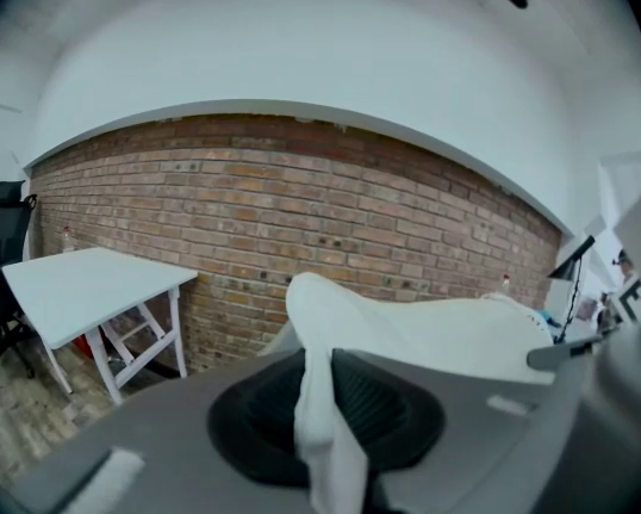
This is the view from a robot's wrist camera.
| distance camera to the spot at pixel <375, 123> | 54.9 centimeters |
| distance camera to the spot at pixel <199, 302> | 72.9 centimeters |
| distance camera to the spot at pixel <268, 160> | 65.4 centimeters |
